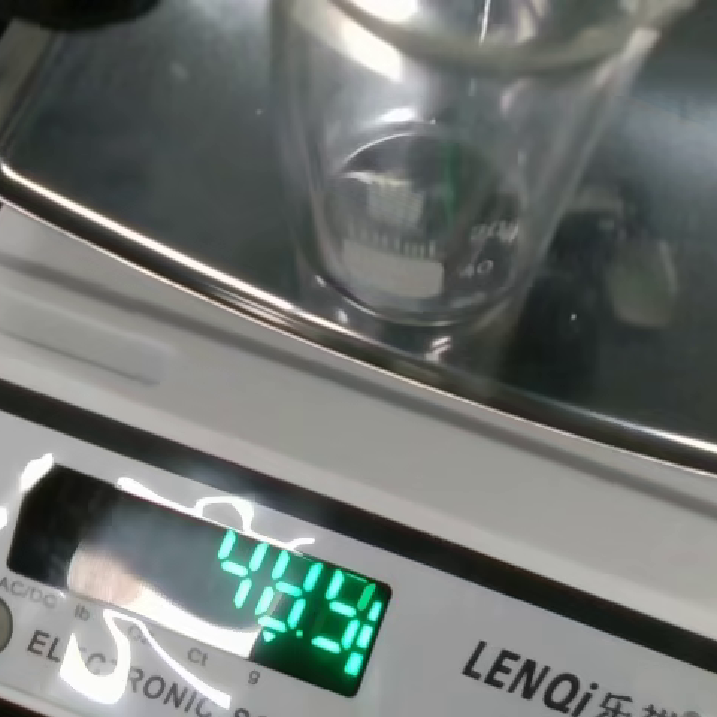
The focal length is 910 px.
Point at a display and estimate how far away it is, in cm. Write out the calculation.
Location: (254, 598)
Edge pixels: (22, 505), (377, 636)
Span in pixels = sqrt((377 - 22)**2 + (636 - 505)**2) = 378 px
Actual span ~ 7.7 cm
Depth = focal length * actual span / span in pixels = 910 * 7.7 / 378 = 18.5 cm
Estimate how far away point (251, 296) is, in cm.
17.4
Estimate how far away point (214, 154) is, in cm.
18.0
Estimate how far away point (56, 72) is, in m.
0.180
